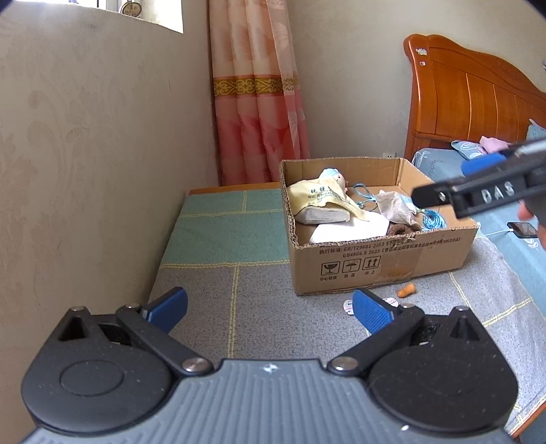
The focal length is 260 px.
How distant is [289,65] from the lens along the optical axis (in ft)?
2.410

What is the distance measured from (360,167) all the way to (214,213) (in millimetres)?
284

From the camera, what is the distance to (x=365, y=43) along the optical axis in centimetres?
92.7

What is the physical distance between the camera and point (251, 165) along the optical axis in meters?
0.857

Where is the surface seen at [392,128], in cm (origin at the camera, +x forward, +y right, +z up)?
(118.1, 66.2, 54.8)

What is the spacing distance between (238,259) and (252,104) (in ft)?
2.006

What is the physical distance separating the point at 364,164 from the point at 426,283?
0.841ft

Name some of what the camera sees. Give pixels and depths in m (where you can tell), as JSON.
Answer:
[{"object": "blanket", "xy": [238, 290], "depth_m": 0.300}, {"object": "cable", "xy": [499, 232]}, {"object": "yellow cloth", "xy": [317, 197], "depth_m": 0.379}, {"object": "curtain", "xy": [259, 102], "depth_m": 0.755}, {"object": "white tag", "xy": [348, 303]}, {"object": "cardboard box", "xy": [379, 259], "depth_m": 0.260}]

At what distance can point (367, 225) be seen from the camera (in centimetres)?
34.3

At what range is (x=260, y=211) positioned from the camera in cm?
43.5

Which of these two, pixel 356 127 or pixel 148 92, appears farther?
pixel 356 127

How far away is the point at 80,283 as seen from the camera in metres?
0.183

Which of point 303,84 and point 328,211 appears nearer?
point 328,211

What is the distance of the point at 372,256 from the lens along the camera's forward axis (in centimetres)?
25.6

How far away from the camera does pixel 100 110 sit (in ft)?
0.682

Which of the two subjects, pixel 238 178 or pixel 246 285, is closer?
pixel 246 285

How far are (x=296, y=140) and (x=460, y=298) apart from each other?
76.3cm

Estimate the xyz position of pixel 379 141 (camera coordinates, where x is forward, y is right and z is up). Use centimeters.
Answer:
(123.0, 59.7, 47.6)
